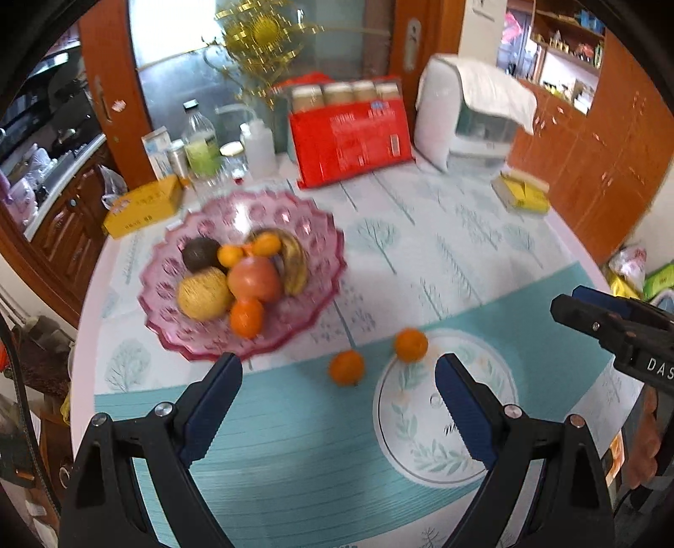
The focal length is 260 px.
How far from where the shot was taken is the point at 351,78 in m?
0.50

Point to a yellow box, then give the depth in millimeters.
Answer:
(143, 205), 406 millimeters

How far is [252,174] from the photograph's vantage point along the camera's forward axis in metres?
0.51

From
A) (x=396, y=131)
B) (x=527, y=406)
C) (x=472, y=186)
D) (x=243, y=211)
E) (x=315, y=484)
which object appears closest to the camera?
(x=315, y=484)

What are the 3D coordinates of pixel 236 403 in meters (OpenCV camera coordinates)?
(-0.116, 0.137, 0.265)

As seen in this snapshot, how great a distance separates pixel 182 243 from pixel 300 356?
24.6 centimetres

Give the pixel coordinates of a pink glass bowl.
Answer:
[236,213]

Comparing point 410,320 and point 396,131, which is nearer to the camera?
point 410,320

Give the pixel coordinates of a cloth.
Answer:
(491, 88)

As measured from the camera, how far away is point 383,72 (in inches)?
19.21

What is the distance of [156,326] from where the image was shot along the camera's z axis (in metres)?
0.24

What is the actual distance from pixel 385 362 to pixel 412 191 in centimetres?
36.6

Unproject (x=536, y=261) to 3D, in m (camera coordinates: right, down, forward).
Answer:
(0.409, -0.051, 0.408)

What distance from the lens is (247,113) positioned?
501 millimetres

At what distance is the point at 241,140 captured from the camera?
1.644ft

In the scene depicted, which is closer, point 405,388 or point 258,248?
point 405,388

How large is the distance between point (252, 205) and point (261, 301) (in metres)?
0.18

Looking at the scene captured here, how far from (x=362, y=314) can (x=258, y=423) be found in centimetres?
19.0

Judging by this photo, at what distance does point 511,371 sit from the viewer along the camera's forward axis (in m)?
0.29

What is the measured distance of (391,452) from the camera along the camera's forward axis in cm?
23.9
